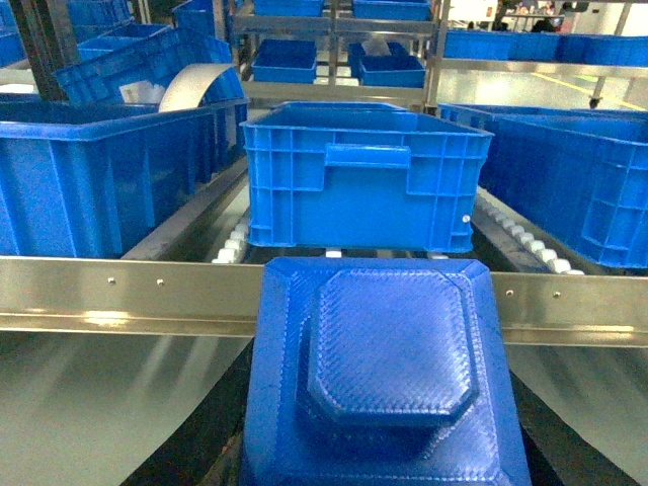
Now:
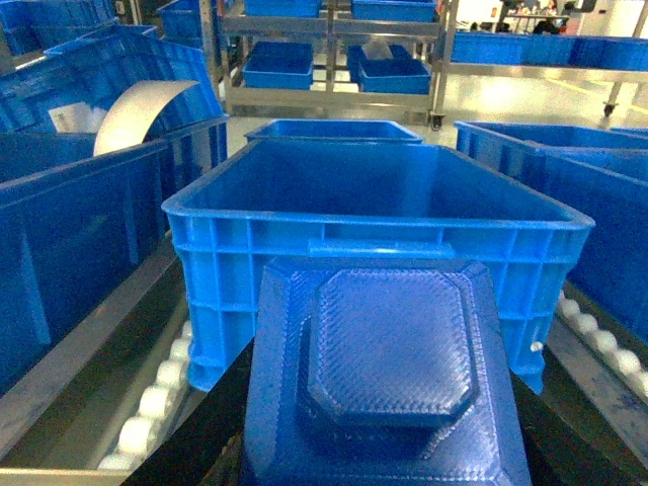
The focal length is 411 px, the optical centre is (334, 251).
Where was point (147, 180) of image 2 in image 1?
[199, 136]
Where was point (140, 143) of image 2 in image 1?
[196, 106]
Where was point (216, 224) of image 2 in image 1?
[272, 133]
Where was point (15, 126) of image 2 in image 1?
[94, 98]
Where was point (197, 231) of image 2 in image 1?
[260, 138]
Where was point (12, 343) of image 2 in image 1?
[137, 220]
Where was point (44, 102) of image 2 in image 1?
[116, 80]
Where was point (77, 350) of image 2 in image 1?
[174, 228]
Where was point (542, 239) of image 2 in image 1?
[462, 143]
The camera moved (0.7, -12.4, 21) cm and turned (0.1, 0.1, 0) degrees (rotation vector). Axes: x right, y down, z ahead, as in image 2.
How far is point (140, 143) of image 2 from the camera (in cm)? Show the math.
Same point in image 1: (196, 106)
Lens distortion: small
Corrected for the turn = (196, 106) rotated by (-0.1, -0.1, 0) degrees = (195, 107)
Shift in x = 195 - 140 = 55 px
Pixels from centre = 195 - 334 = -139 px
Depth = (focal length × move right - pixels from centre × move ahead) / shift = (411 × 0.7 - (-139) × 21) / 55 = (287.7 - (-2919)) / 55 = 3206.7 / 55 = 58.3 cm
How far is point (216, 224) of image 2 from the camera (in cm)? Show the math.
Same point in image 1: (272, 133)
Lens distortion: small
Corrected for the turn = (272, 133) rotated by (-0.1, -0.1, 0) degrees = (271, 134)
Shift in y = 134 - 224 = -90 px
Pixels from centre = 134 - 251 = -117 px
Depth = (focal length × move down - pixels from centre × move ahead) / shift = (411 × (-12.4) - (-117) × 21) / (-90) = (-5096.4 - (-2457)) / (-90) = -2639.4 / (-90) = 29.3 cm
